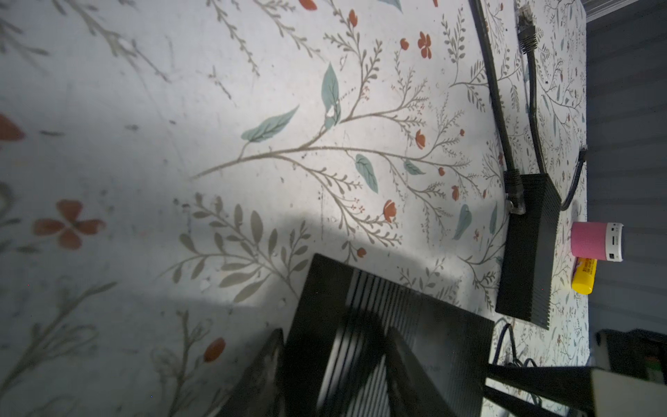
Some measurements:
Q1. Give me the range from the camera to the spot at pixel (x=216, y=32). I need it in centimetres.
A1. The spot at pixel (x=216, y=32) sits about 8.4 cm away.

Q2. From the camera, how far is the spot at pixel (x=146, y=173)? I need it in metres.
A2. 0.072 m from the camera.

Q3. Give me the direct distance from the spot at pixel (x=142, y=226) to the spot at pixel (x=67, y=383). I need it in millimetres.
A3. Roughly 42 mm in a straight line.

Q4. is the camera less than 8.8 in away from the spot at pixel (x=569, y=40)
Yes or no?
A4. no

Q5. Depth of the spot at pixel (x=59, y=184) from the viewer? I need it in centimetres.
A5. Looks like 6.2 cm.

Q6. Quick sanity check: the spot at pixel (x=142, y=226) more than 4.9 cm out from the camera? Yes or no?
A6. yes

